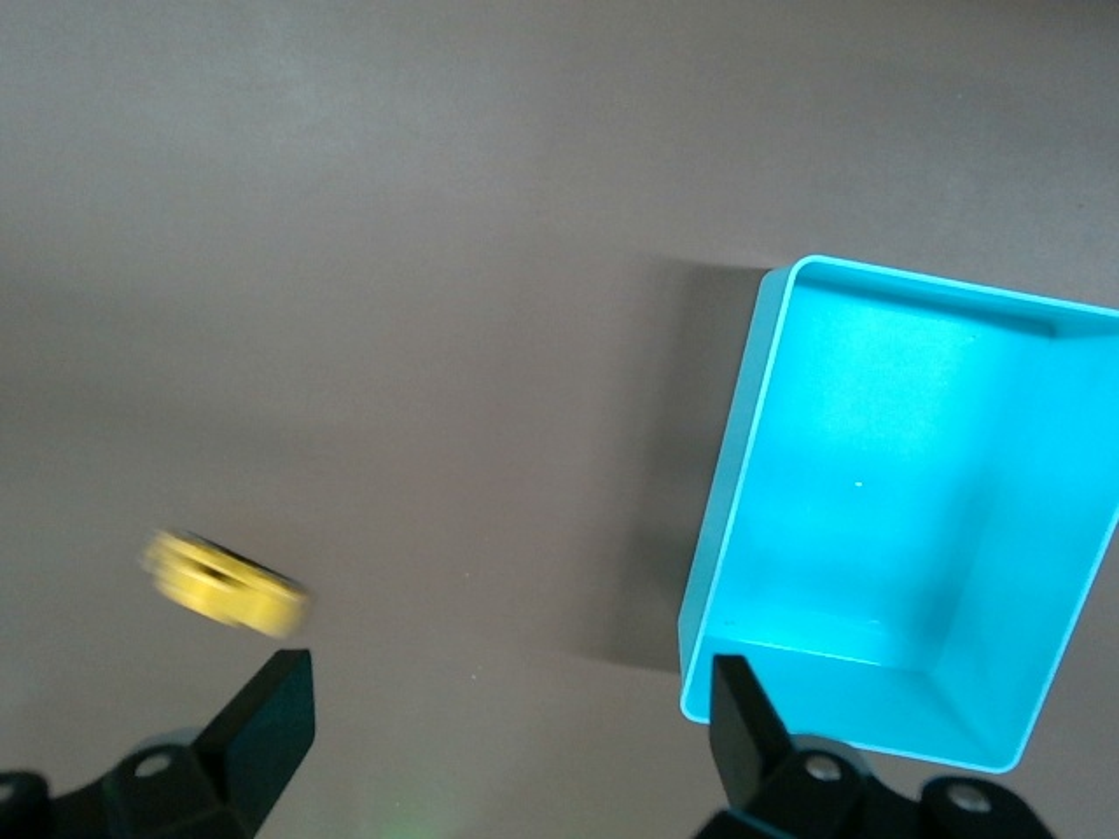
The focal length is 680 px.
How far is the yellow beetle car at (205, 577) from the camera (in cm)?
56.9
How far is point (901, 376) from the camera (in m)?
0.51
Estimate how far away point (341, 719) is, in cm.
60.0
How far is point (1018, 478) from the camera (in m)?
0.50
